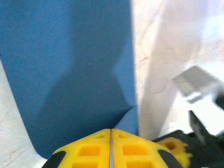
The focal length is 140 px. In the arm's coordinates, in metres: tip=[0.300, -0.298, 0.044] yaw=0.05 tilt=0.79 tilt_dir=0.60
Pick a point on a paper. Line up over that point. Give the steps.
Paper: at (70, 70)
Spot straight below the gripper: (91, 126)
Gap right in the image ≈ -0.018 m
Gap up in the image ≈ 0.045 m
Image right, in the arm's axes = (cos(yaw), sin(yaw)) = (cos(0.05), sin(0.05)) = (0.999, 0.050)
Image up, in the arm's axes = (-sin(yaw), cos(yaw)) = (-0.050, 0.999)
Move = gap right × image right + gap up × image up = -0.018 × (0.999, 0.050) + 0.045 × (-0.050, 0.999) = (-0.020, 0.044) m
Target = tip + move = (0.300, -0.298) + (-0.020, 0.044) = (0.280, -0.254) m
Distance to move = √((-0.020)² + 0.044²) = 0.048 m
Lined up before the move (within 0.02 m)? 0.048 ≥ 0.02, so no
